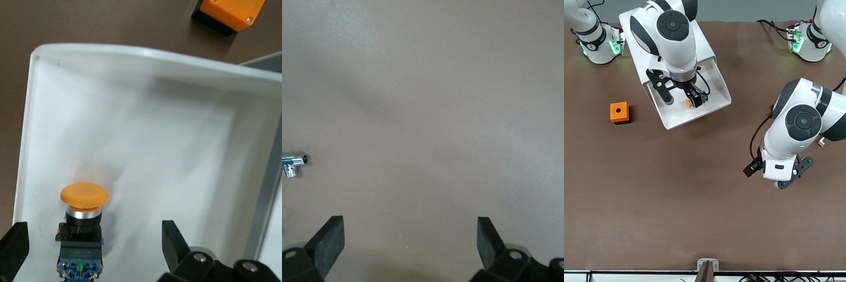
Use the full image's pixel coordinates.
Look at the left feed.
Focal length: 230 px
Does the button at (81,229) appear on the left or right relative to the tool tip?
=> left
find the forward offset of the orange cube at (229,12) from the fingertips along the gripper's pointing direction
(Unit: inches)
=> about 8 inches
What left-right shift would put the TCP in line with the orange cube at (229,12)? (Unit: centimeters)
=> 19 centimeters right
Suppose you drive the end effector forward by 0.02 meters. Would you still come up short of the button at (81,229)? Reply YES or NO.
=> NO
